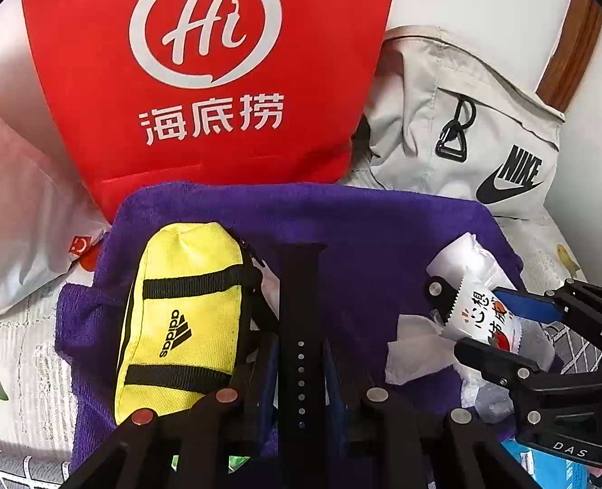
How far is the spot at pixel (319, 44) from me, looking through this camera?
Answer:
~13.8 cm
Is the spot at pixel (165, 128) more distant from the camera than 7 cm?
Answer:
yes
ok so the spot at pixel (521, 264) and the spot at pixel (418, 357), which one is further away from the camera in this shot
Answer:
the spot at pixel (521, 264)
what depth is the spot at pixel (341, 90) at
Answer:
~17.1 cm
the depth at the spot at pixel (396, 95)?
Answer:
~21.7 cm
How far is the spot at pixel (480, 112) from where the picture was taken?
Answer:
~20.0 cm
